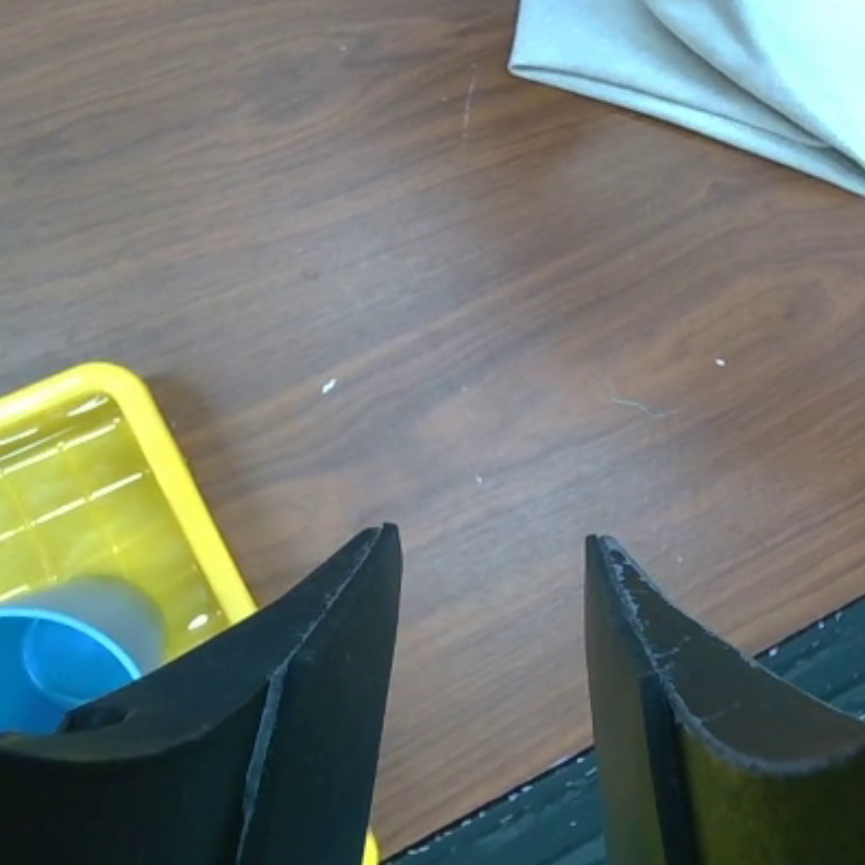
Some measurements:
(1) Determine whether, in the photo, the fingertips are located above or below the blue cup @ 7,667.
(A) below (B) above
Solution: (B)
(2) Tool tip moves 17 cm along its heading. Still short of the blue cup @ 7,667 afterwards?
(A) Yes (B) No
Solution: (B)
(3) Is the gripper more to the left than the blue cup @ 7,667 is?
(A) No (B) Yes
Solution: (A)
